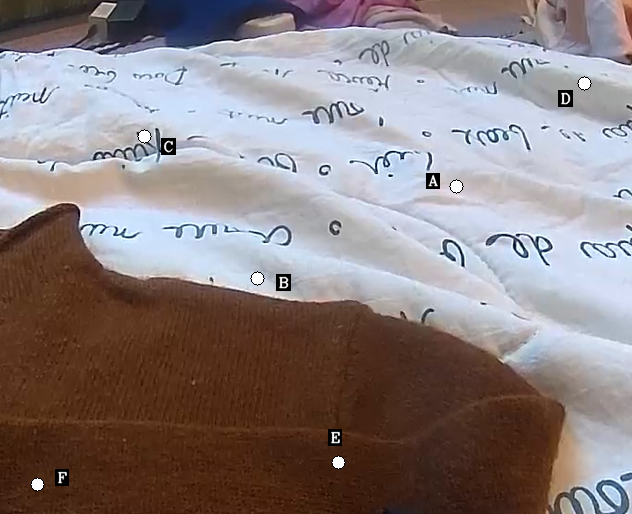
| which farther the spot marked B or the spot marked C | the spot marked C |
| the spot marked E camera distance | 0.15 m |
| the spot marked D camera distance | 0.37 m |
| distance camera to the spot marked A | 0.29 m |
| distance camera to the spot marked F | 0.14 m |
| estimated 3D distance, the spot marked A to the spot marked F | 0.21 m |
